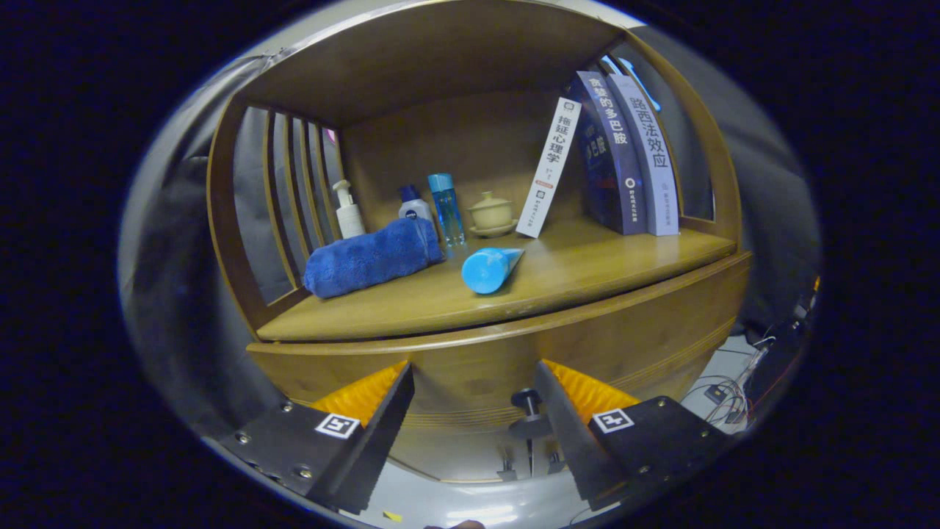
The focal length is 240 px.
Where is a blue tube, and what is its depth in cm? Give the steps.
Location: (490, 267)
Edges: (471, 255), (509, 277)
Apparent size = √((509 - 471)² + (277 - 255)²) = 44 px
Real size ≈ 3.2 cm
Depth = focal length · real size / apparent size = 240 · 3.2 / 44 = 17.5 cm
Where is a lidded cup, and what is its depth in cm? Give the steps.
Location: (490, 213)
Edges: (472, 217), (512, 210)
Apparent size = √((512 - 472)² + (217 - 210)²) = 41 px
Real size ≈ 6.7 cm
Depth = focal length · real size / apparent size = 240 · 6.7 / 41 = 39.2 cm
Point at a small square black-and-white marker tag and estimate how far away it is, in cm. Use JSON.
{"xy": [337, 425], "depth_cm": 5.8}
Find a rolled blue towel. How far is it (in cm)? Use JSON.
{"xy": [371, 258], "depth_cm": 24.8}
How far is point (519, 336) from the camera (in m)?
0.135
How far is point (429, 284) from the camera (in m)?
0.225
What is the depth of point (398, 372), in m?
0.124
